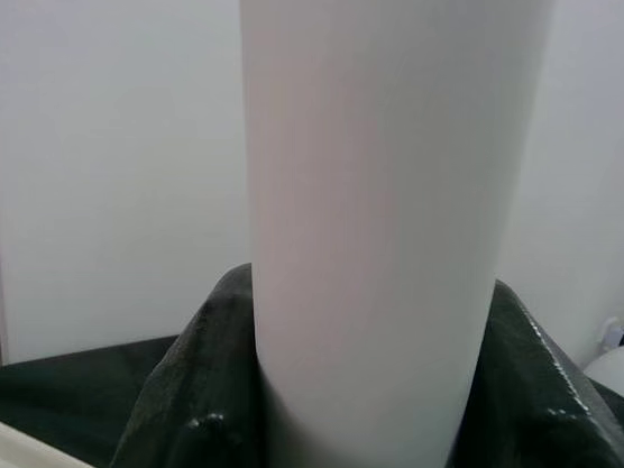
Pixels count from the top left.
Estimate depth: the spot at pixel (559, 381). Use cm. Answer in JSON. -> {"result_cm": 5.7}
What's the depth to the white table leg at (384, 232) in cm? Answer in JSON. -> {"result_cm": 5.2}
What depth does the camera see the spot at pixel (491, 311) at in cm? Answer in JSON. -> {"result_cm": 6.8}
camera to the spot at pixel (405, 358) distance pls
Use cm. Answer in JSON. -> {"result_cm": 5.6}
